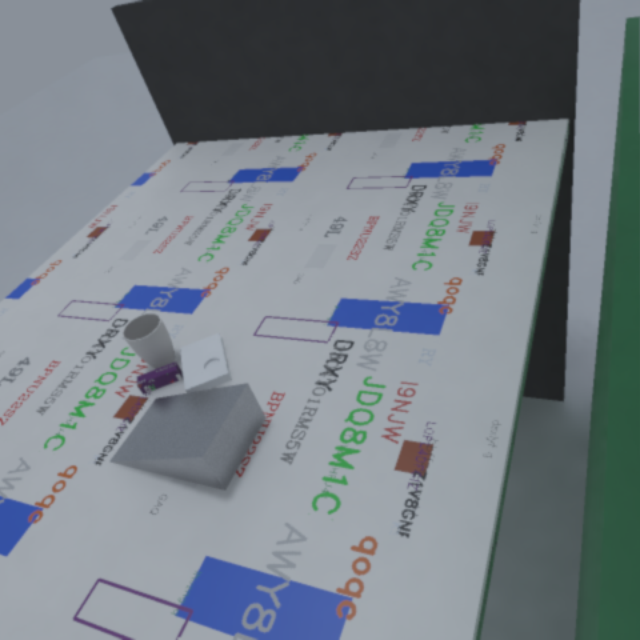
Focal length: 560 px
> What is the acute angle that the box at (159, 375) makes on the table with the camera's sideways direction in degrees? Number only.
15
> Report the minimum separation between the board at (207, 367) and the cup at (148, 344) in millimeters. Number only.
8
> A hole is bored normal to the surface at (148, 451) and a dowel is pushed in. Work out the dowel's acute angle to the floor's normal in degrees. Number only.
20
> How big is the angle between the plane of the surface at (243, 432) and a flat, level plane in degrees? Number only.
90
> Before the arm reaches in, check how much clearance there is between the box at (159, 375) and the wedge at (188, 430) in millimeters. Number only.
14
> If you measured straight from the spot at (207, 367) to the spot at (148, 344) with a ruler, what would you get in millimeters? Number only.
76
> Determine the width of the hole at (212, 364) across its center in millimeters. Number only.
22
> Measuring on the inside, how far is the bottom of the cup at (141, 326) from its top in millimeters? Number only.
56
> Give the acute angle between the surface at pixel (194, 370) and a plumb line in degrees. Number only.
90
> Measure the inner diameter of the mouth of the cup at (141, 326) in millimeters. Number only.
47
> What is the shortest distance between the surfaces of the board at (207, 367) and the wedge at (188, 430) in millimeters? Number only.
10
